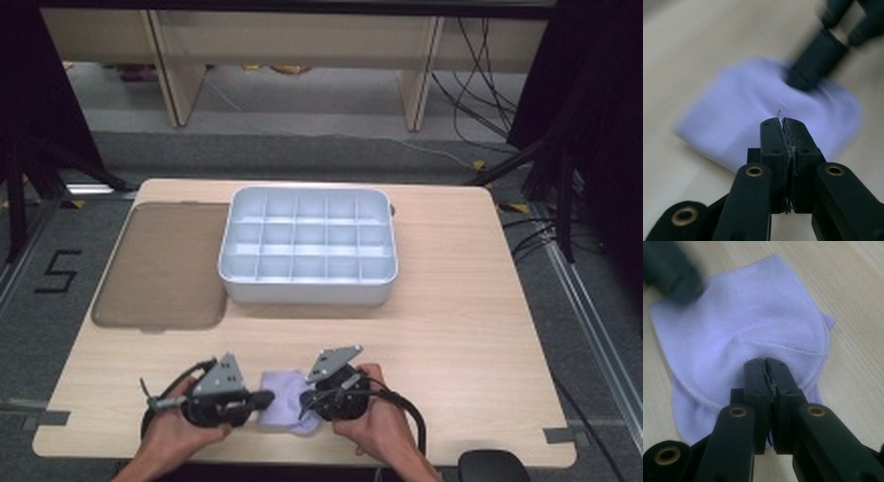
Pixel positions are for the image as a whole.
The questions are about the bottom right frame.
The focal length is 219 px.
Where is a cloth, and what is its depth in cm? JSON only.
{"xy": [751, 306], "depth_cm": 10.5}
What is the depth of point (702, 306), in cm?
11.7
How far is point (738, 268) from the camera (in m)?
0.145
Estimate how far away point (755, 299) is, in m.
0.105
